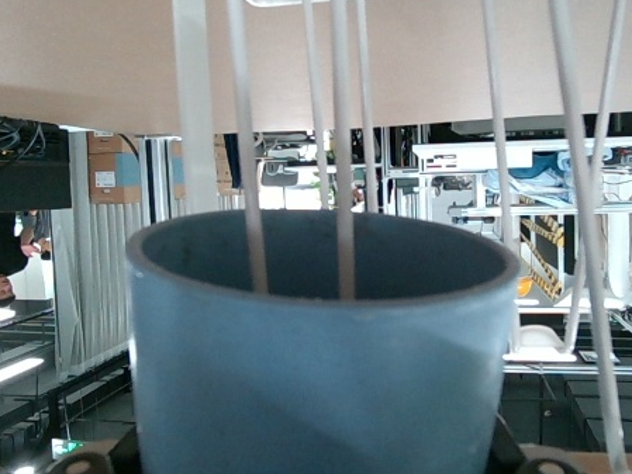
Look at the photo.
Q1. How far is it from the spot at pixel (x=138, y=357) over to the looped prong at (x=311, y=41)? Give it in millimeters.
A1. Around 173 mm

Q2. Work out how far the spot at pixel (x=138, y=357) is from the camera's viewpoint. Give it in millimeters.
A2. Around 104 mm

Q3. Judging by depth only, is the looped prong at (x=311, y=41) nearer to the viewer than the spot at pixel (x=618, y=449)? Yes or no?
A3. No

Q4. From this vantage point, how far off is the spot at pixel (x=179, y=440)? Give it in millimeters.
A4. Around 99 mm

